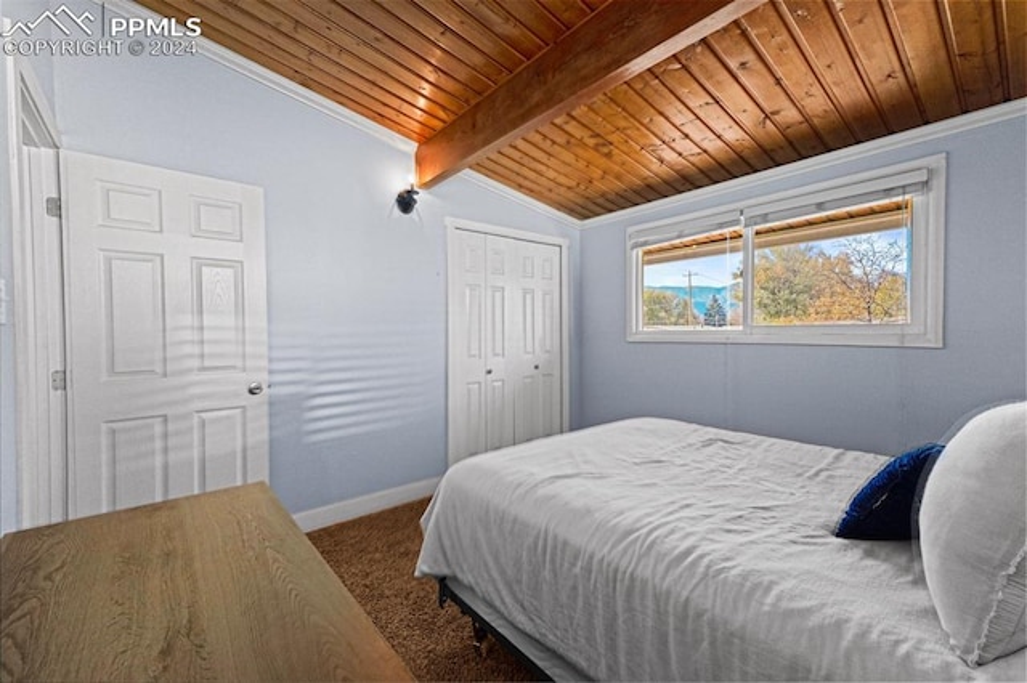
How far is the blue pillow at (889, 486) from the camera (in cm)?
111.7
